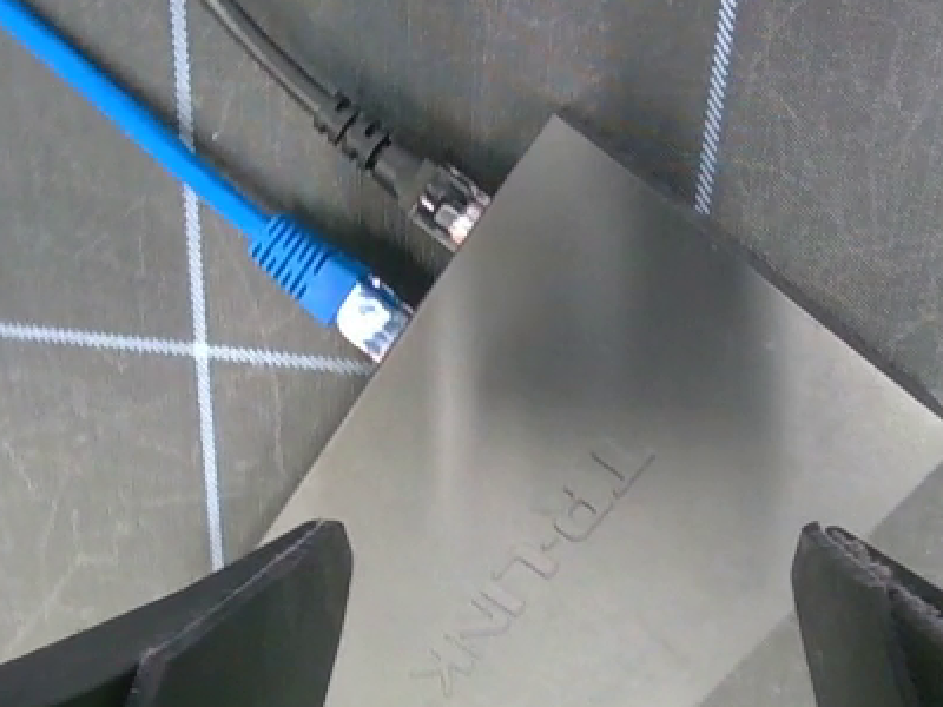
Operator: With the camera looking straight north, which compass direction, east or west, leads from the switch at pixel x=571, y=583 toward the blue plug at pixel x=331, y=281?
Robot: west
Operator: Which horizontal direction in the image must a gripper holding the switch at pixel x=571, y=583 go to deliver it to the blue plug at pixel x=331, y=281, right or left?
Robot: left
